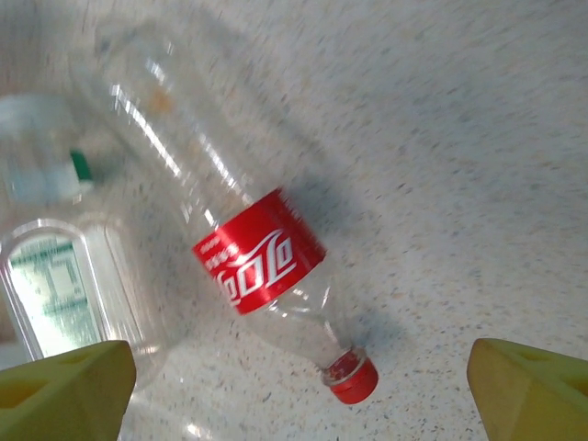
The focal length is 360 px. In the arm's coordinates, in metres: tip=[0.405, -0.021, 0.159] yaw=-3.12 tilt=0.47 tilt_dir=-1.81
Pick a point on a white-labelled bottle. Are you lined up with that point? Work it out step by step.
White-labelled bottle: at (55, 286)
Spot straight below the gripper: (276, 291)
Offset right in the picture ≈ -0.107 m
Offset up in the picture ≈ 0.006 m
Picture right, in the arm's axes = (cos(yaw), sin(yaw)) = (cos(-3.12), sin(-3.12)) = (-1.000, -0.022)
Picture up, in the arm's axes = (-sin(yaw), cos(yaw)) = (0.022, -1.000)
Move = offset right * picture right + offset up * picture up = -0.107 * (-1.000, -0.022) + 0.006 * (0.022, -1.000) = (0.107, -0.004) m
Goal = tip + move = (0.405, -0.021) + (0.107, -0.004) = (0.512, -0.025) m
Length of the move = sqrt(0.107^2 + (-0.004)^2) = 0.107 m
Lined up (within 0.02 m)? 0.107 >= 0.02, so no
